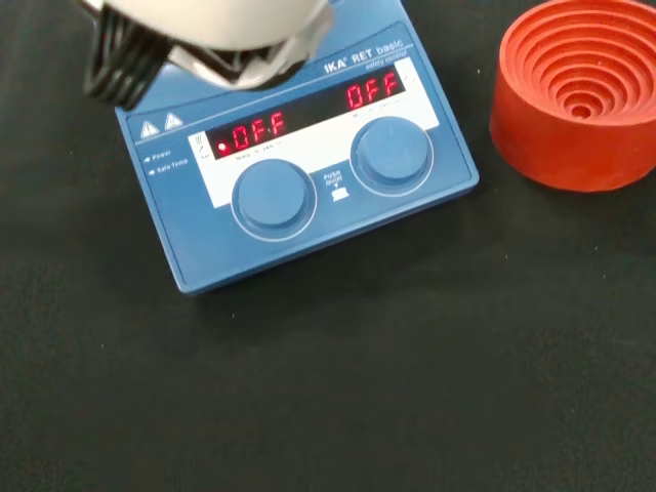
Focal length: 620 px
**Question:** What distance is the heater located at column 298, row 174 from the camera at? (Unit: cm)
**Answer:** Approximately 30.8 cm.

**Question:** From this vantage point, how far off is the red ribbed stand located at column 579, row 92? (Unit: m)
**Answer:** I'd say 0.343 m.

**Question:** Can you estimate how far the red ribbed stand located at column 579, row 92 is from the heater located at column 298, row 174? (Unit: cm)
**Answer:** About 16.2 cm.

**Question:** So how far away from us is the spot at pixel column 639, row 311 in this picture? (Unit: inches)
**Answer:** Somewhere near 11.9 in.

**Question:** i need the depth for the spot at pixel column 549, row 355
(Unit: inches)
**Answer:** 11.7 in.

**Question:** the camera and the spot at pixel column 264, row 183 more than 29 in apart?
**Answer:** No.

